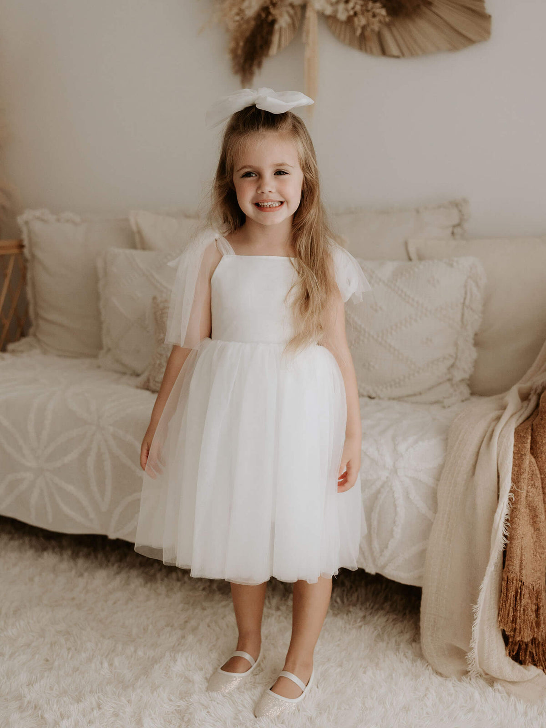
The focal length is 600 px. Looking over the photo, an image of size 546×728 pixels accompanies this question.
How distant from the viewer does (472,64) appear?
167 cm

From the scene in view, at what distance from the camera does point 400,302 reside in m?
1.48

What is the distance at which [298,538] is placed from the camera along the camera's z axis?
96 centimetres

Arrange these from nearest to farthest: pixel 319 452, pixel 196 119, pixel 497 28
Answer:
pixel 319 452
pixel 497 28
pixel 196 119

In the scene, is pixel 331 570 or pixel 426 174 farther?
pixel 426 174

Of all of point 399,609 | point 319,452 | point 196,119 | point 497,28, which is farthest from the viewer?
point 196,119

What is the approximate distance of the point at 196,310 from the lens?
3.47ft

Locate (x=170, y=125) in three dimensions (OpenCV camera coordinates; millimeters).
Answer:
(-350, -816, 2053)

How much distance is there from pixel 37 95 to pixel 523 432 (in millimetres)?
2063

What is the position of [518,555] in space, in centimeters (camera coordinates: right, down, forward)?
(43, 33, 104)

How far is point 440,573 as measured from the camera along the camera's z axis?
3.69 ft

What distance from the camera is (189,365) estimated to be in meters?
1.07

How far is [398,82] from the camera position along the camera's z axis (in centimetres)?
175

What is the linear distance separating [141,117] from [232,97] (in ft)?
4.05

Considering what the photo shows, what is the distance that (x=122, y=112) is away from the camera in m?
2.10

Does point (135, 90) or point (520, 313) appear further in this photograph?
point (135, 90)

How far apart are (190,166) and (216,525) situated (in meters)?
1.45

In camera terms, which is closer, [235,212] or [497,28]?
[235,212]

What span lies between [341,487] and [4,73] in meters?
2.10

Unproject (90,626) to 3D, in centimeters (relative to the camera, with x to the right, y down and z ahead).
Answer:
(-38, 55, 124)

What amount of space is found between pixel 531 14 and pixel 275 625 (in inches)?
65.2

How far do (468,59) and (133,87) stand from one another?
1106 mm

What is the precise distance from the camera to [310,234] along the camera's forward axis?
105 centimetres
